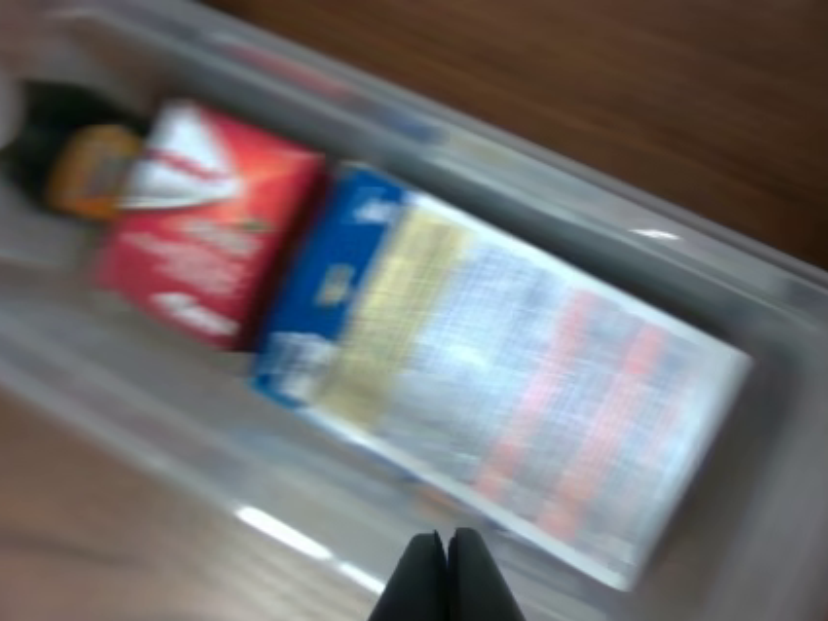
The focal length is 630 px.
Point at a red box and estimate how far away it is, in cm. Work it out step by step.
Location: (223, 178)
Edge pixels: (161, 320), (246, 125)
Span in the image = sqrt((246 - 161)^2 + (320 - 125)^2) = 213 px
Real span: about 8.5 cm
Depth = focal length * real span / span in the image = 630 * 8.5 / 213 = 25.1 cm
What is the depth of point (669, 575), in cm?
26.3
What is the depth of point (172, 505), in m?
0.291
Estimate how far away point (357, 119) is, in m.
0.235
